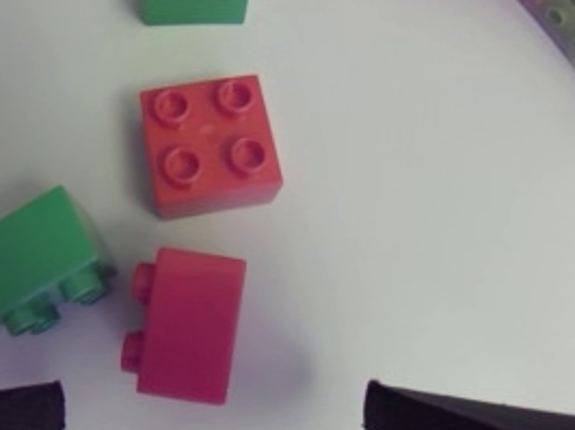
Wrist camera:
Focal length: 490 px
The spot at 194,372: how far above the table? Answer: It's 0.030 meters up.
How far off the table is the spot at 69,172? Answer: It's 0.000 meters up.
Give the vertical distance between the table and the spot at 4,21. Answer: It's 0.000 meters up.
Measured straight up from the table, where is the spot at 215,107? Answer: It's 0.019 meters up.
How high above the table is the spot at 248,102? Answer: Its height is 0.020 meters.
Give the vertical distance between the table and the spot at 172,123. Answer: Its height is 0.022 meters.
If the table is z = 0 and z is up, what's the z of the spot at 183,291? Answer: Its height is 0.030 meters.
